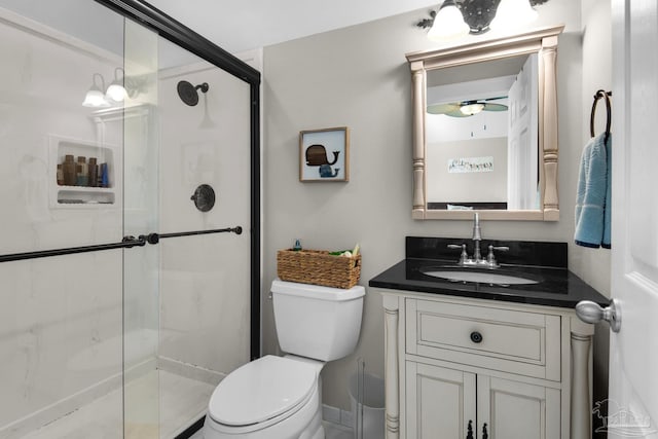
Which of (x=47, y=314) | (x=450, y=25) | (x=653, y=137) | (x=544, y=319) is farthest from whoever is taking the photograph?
(x=450, y=25)

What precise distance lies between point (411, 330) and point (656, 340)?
841mm

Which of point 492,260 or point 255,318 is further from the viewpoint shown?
point 255,318

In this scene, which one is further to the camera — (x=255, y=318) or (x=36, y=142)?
(x=255, y=318)

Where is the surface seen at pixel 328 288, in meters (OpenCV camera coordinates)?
(0.00, 0.33, 1.71)

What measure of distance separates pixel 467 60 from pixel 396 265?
99 centimetres

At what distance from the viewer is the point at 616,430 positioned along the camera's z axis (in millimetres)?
642

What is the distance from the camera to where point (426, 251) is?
1.70 meters

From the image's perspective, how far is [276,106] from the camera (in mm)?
2088

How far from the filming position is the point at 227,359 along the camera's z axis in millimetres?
1940

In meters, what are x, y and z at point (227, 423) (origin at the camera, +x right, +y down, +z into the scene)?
(-0.34, 0.68, 1.18)

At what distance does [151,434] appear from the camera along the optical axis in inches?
58.4

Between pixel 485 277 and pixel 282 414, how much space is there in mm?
961

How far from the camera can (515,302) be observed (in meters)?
1.09

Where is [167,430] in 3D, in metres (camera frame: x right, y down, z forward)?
(-0.75, 0.97, 1.64)

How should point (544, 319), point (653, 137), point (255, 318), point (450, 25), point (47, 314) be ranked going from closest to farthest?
point (653, 137), point (544, 319), point (47, 314), point (450, 25), point (255, 318)

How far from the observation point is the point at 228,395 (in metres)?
1.33

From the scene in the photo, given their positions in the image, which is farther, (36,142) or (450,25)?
(450,25)

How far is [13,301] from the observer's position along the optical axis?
1.19m

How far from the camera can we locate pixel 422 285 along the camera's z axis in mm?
1218

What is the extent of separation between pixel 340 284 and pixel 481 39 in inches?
50.9

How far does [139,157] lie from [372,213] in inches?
42.8

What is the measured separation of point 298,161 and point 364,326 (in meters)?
0.97
